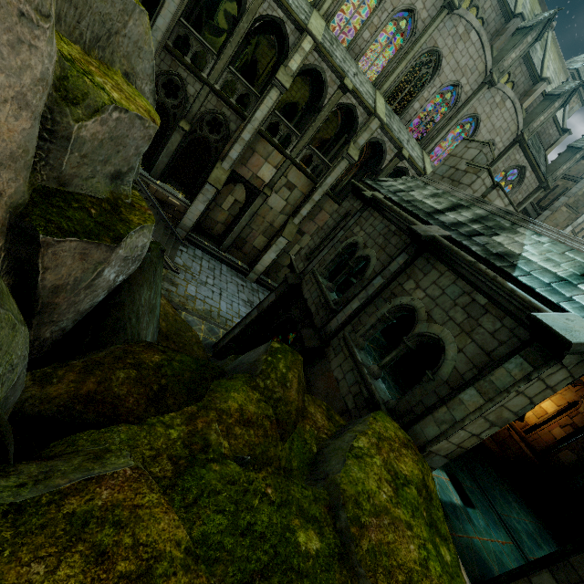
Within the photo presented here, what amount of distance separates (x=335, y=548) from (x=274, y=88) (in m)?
19.7

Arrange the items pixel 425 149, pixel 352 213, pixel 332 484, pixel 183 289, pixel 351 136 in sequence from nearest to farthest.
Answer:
pixel 332 484 < pixel 352 213 < pixel 183 289 < pixel 351 136 < pixel 425 149

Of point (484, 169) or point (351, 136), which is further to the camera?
point (351, 136)

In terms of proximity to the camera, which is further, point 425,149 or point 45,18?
point 425,149

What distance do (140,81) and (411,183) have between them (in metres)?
9.38

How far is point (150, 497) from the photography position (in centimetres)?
188

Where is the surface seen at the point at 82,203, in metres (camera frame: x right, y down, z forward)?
(-2.70, -1.14, 3.76)

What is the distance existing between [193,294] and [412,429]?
1353 centimetres

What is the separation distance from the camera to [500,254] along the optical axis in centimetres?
643

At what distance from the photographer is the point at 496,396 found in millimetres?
4727

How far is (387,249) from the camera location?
877cm

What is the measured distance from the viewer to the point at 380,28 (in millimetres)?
18875

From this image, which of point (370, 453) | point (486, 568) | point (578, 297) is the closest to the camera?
point (370, 453)

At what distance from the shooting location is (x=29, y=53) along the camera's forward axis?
248 centimetres

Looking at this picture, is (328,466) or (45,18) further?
(328,466)

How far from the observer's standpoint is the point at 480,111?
74.8ft

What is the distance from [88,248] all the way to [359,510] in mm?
4525

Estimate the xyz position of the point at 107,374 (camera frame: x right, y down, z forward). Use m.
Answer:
(-2.55, 1.14, 4.02)

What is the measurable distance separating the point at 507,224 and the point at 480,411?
16.7 ft

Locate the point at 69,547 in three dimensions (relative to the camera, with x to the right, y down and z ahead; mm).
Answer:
(-1124, 1291, 1478)

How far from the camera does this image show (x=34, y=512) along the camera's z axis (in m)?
1.51

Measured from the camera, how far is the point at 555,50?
2847cm

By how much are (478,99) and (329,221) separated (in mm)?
19615
